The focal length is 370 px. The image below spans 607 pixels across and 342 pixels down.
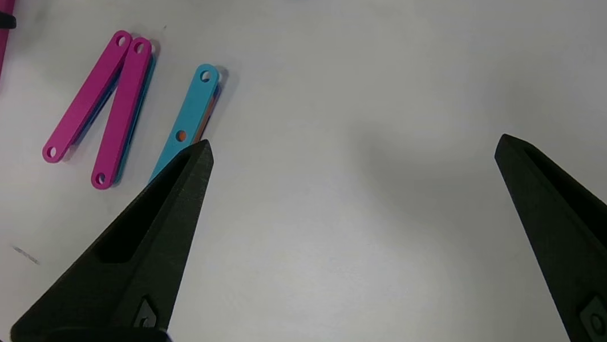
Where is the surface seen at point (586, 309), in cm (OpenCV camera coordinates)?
(6.2, 3.0, 7.7)

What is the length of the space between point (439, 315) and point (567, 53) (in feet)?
0.63

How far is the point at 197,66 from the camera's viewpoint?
0.31 m

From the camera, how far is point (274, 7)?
296 millimetres

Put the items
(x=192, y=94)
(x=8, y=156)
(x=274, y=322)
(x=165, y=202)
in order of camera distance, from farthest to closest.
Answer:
(x=8, y=156), (x=192, y=94), (x=274, y=322), (x=165, y=202)

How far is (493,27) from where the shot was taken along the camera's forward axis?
0.813 feet

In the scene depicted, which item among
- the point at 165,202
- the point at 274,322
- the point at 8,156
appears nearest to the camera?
the point at 165,202

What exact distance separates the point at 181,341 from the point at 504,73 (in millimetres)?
303

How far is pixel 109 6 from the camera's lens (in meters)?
0.34

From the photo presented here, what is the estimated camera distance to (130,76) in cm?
31.2

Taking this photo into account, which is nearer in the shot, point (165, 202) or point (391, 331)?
point (165, 202)

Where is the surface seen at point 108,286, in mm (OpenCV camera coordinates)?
(-37, 22, 73)

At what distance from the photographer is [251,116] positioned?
0.29 m

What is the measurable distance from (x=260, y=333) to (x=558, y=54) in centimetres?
28.0

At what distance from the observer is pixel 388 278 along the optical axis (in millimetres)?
248

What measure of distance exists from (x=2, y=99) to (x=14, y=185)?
86 millimetres

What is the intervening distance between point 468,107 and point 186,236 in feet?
0.70

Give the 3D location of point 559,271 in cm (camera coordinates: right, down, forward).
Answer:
(6.2, 2.4, 8.6)

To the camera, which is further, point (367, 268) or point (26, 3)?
point (26, 3)

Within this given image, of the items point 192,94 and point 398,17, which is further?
point 192,94

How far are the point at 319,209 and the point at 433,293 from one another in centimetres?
9.5

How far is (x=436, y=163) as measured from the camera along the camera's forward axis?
0.25 metres

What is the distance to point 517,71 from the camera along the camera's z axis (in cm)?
24.0
